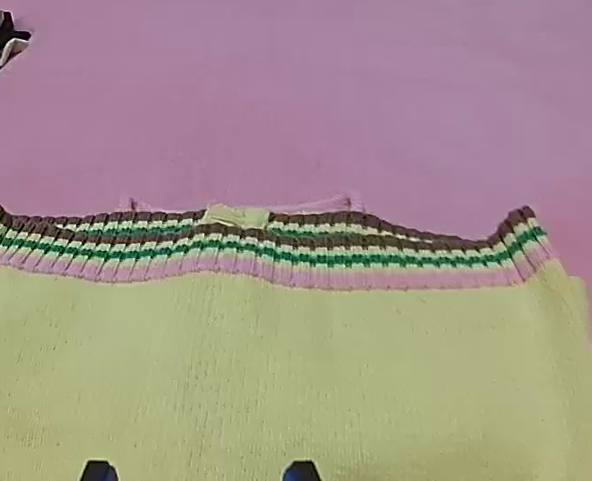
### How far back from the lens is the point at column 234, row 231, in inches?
10.3in

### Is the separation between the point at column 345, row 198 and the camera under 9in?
no

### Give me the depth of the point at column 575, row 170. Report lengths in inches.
12.2in

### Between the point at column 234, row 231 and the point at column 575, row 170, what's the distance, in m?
0.215m

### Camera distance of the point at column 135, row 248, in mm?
260mm

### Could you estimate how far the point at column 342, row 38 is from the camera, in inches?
17.2in

